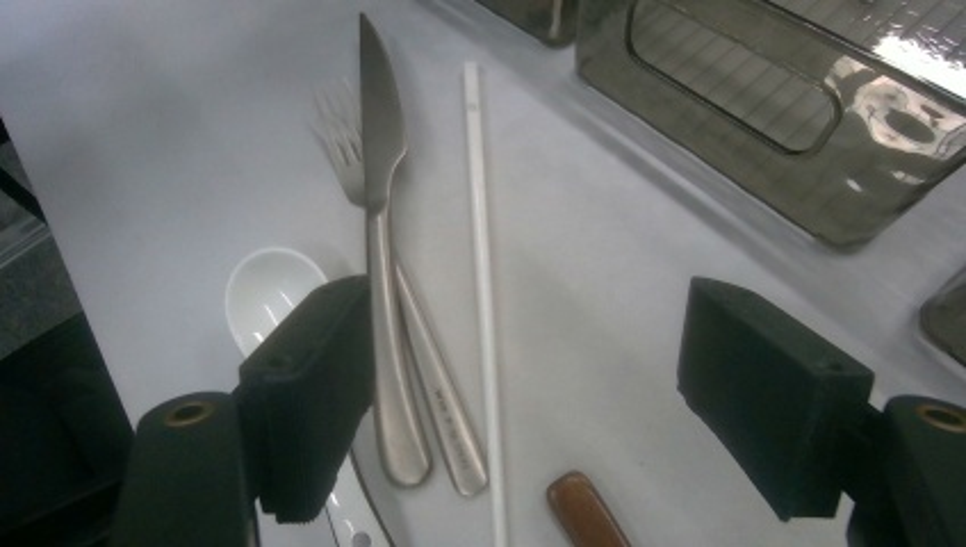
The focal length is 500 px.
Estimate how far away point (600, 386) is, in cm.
18.3
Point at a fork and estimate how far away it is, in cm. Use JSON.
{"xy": [340, 135], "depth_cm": 25.2}
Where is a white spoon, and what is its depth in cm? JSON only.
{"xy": [276, 276], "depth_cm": 19.9}
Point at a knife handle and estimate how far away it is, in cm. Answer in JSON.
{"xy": [404, 452], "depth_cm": 17.7}
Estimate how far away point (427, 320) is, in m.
0.20
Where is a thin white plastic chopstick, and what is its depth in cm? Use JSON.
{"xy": [470, 71], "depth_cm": 25.8}
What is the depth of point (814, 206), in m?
0.18
